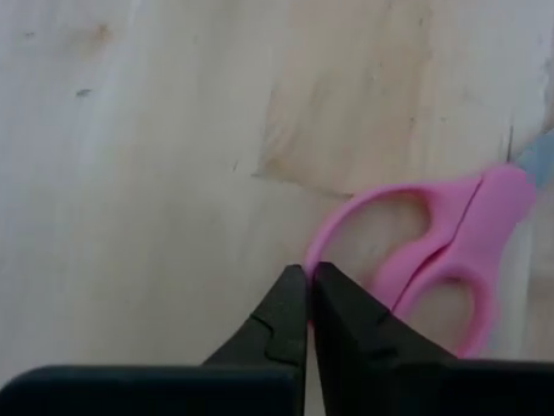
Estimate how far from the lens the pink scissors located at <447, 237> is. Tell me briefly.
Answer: Its depth is about 11.4cm.
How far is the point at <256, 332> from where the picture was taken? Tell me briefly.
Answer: Close to 6.7cm.
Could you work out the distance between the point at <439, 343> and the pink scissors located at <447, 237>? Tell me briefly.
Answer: Around 3.1cm.
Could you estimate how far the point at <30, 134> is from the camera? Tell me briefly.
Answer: The camera is 10.6cm from the point at <30, 134>.
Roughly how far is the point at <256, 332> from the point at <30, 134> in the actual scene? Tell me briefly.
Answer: It comes to 8.6cm.
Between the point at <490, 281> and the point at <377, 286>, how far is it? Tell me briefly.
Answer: My estimate is 3.5cm.
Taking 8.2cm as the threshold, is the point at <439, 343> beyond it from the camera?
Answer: yes
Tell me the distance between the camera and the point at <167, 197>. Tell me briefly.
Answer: Roughly 10.9cm.
